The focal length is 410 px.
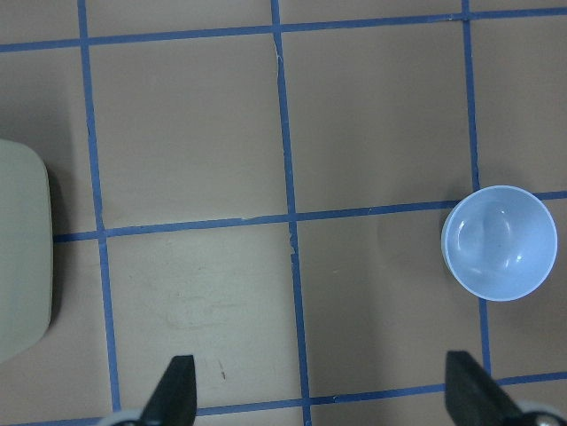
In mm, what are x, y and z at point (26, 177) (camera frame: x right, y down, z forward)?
(-310, -39, 484)

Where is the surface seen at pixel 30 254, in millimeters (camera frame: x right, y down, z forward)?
(-307, 50, 487)

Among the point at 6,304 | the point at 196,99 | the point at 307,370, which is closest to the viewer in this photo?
the point at 6,304

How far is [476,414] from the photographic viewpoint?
0.118 m

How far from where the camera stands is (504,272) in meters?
0.532

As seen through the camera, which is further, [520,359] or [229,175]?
[520,359]

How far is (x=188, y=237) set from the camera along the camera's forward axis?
0.525m

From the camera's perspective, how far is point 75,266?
524 millimetres

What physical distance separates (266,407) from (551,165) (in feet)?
1.604

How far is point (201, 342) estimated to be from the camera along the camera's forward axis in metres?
0.538

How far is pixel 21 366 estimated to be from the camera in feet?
1.751

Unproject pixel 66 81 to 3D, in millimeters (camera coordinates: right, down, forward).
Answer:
(-271, -158, 500)

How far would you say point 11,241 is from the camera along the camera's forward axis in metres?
0.450

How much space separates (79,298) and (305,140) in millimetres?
351

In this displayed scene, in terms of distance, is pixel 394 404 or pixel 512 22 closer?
pixel 512 22

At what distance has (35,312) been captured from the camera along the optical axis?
49.8cm

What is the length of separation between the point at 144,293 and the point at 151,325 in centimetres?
4.3

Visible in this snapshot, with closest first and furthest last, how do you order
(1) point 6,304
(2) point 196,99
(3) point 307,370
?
(1) point 6,304 < (2) point 196,99 < (3) point 307,370

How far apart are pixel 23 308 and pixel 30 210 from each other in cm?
11.5

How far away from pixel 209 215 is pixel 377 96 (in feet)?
0.846

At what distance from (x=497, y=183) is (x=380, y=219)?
15.9 cm

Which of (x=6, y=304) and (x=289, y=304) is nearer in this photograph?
(x=6, y=304)

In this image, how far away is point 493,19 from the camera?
512mm
